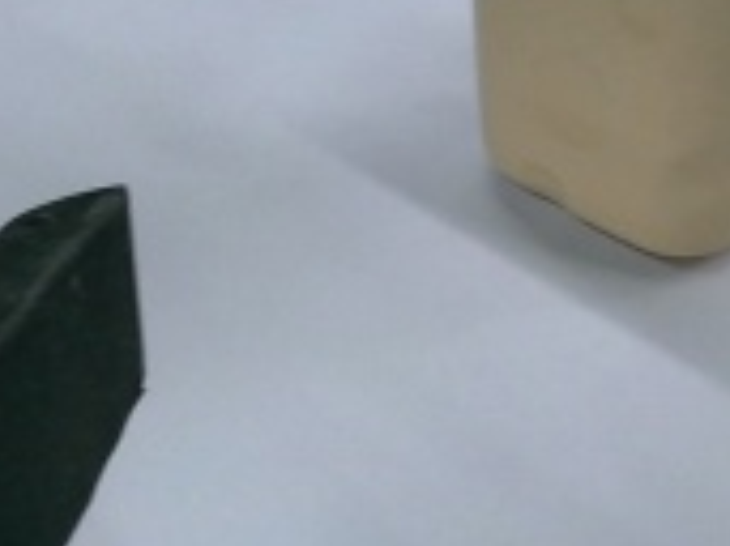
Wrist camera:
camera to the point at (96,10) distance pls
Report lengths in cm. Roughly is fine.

38cm or so.

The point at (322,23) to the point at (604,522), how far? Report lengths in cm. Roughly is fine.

22cm

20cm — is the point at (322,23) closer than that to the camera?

no

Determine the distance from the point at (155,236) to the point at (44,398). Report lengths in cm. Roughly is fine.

Estimated: 20cm.

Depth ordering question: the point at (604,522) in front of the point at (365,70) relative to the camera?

yes

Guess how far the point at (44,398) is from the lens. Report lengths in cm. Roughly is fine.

The depth is 8cm.

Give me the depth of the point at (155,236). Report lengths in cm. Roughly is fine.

Close to 27cm.

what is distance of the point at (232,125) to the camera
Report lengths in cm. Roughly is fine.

Roughly 31cm.

